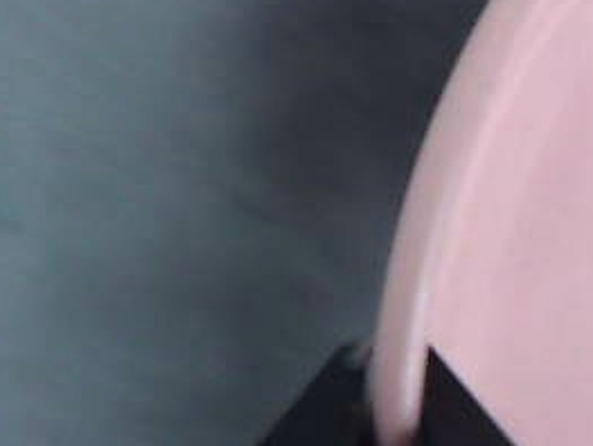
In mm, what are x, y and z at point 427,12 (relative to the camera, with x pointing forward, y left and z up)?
(323, -42, 68)

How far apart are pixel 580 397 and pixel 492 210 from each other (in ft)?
0.115

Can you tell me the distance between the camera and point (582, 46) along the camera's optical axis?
169 millimetres

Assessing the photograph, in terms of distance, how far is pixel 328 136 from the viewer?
316mm

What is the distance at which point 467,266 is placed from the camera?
6.23 inches

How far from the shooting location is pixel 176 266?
0.309m

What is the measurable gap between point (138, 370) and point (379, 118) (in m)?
0.103

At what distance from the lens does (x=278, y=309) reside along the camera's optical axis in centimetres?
30.5

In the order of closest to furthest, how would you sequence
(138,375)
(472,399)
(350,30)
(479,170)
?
(472,399)
(479,170)
(138,375)
(350,30)

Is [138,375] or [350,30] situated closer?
[138,375]

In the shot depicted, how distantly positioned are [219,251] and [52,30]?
8.9 centimetres

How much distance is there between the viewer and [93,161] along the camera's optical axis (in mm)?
316

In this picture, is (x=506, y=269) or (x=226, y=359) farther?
(x=226, y=359)

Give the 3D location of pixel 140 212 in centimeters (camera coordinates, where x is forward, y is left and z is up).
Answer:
(31.3, 4.6, 0.3)

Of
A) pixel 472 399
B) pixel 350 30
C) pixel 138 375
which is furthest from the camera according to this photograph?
pixel 350 30

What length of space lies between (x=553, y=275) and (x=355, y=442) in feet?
0.252

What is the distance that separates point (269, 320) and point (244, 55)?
0.275ft

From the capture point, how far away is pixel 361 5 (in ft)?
1.064

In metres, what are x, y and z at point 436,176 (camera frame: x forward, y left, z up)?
(0.133, -0.018, 0.006)

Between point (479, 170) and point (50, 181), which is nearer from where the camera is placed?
point (479, 170)

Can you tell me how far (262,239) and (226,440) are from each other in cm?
5.8

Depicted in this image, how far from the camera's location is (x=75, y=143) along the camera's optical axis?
318mm

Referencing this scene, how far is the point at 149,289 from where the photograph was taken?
30.7cm
